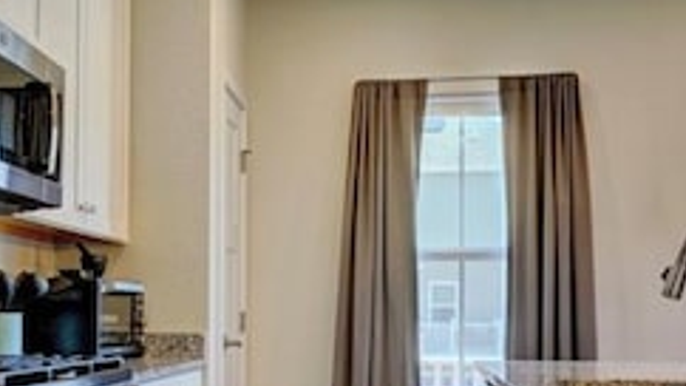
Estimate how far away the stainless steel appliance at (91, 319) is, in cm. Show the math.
Endpoints: (23, 314), (145, 314)
Actual span ~ 39.9 cm
Span in the image = 145 - 23 = 122 px
Focal length ~ 810 px
Depth = focal length * actual span / span in the image = 810 * 39.9 / 122 = 264.9 cm
